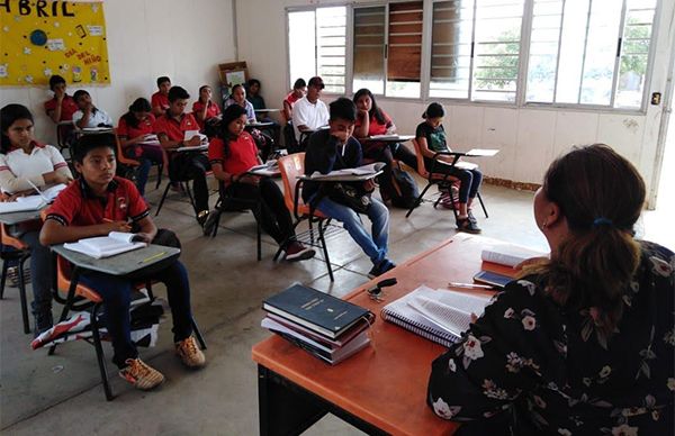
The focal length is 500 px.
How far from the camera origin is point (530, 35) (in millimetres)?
5758

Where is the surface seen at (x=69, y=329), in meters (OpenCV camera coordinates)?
(-1.22, 0.51, 2.27)

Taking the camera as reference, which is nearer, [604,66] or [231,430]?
[231,430]

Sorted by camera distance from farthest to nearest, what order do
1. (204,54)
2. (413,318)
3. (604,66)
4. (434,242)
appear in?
1. (204,54)
2. (604,66)
3. (434,242)
4. (413,318)

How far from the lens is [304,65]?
833 centimetres

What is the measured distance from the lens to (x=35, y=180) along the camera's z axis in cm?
308

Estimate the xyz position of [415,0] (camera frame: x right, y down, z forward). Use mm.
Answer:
(1038, -2890, 6645)

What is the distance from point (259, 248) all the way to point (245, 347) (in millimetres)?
1320

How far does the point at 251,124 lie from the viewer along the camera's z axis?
610 centimetres

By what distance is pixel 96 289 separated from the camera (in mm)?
2203

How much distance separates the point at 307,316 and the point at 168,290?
1376 mm

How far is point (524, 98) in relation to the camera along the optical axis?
5957mm

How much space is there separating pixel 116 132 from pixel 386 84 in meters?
3.70

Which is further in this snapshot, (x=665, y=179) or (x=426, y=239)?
(x=665, y=179)

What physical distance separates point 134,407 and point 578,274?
1968 millimetres

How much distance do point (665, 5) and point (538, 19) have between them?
123cm

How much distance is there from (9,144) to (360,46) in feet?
17.7

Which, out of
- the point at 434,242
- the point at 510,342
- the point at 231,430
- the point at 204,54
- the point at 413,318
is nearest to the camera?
the point at 510,342

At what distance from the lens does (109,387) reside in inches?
88.4

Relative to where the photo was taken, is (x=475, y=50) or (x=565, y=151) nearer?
(x=565, y=151)

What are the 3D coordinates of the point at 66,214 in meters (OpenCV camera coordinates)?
(-1.23, -0.02, 2.27)

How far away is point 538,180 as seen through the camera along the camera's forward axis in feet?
19.7

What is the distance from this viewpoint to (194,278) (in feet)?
11.6
